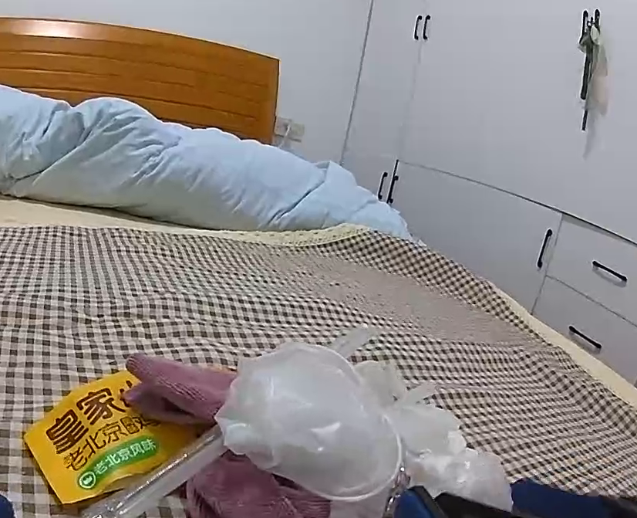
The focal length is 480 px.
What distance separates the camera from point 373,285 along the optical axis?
2.549 ft

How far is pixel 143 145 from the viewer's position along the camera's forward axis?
33.02 inches

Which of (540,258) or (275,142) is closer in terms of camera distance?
(540,258)

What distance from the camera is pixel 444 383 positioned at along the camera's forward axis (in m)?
0.47

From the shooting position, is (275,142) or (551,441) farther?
(275,142)

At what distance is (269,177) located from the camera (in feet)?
3.16

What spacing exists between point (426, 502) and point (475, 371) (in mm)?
464

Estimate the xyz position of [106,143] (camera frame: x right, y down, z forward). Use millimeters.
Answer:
(-382, -234, 819)

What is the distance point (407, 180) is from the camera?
199.6 centimetres

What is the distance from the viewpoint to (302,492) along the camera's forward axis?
6.43 inches

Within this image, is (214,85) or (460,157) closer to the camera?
(460,157)

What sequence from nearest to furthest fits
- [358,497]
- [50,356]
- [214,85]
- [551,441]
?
1. [358,497]
2. [50,356]
3. [551,441]
4. [214,85]

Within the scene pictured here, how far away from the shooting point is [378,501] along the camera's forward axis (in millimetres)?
167

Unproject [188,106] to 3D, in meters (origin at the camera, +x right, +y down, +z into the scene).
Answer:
(-0.509, -0.663, 1.892)

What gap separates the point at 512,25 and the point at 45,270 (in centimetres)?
172.8

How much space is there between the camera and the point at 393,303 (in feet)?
2.27

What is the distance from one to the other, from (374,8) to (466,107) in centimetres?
90.8

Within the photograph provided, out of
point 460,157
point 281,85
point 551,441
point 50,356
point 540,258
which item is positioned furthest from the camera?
point 281,85

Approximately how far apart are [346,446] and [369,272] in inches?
28.01

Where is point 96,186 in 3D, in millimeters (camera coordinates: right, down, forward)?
(-411, -153, 829)

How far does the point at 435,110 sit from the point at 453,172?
29.6 cm

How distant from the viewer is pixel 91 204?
33.49 inches

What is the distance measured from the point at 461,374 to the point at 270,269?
31.3cm
